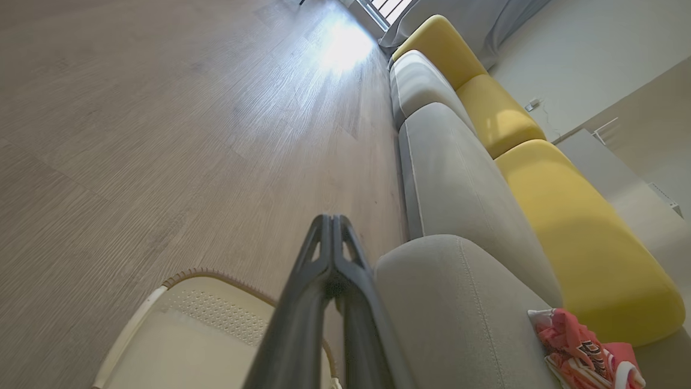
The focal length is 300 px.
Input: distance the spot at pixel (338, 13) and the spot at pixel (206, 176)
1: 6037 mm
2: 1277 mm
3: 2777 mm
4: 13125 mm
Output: 3
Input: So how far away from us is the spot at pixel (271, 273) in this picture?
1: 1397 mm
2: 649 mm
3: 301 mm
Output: 2
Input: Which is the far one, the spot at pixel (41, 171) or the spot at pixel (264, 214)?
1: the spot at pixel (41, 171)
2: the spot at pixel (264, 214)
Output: 2
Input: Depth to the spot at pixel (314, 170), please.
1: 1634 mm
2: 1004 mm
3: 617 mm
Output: 2
